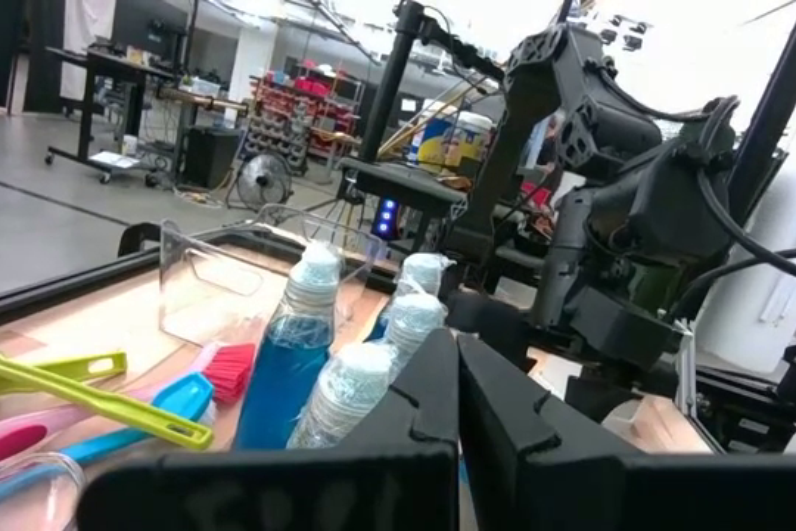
Question: If the frame were rotated by two half-turns, where would the pink brush near [5, 437] sit relative to the bottle near [299, 331], left or right?
Answer: left

Question: Which way, right or left, should a helper shove the pink brush near [5, 437], as seen by the camera, so the gap between it and the gripper grows?
Answer: left

